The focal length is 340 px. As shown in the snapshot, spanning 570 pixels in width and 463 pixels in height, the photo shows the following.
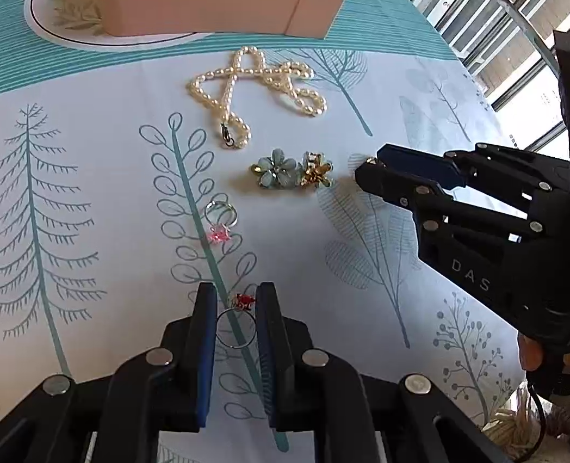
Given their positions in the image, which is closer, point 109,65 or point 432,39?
point 109,65

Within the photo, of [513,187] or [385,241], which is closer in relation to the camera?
[513,187]

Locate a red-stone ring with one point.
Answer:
[239,320]

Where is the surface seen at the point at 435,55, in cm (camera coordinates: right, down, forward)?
(17.3, -18.6, 30.4)

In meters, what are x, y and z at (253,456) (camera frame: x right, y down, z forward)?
(-0.011, 0.110, 0.137)

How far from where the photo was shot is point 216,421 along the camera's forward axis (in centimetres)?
13.7

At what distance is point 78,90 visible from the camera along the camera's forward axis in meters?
0.16

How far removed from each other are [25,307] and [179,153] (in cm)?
11.5

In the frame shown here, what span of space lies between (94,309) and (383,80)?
26.3 cm

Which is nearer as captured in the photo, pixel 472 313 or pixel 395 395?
pixel 395 395

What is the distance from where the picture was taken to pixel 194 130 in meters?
0.18

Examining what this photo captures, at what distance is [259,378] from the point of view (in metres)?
0.15

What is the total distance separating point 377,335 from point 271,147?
0.407 feet

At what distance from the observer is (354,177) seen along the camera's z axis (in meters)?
0.21

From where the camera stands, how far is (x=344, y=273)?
182 millimetres

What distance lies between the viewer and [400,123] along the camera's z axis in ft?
0.79

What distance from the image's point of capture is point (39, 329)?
12.1cm

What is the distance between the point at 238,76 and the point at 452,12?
0.69m
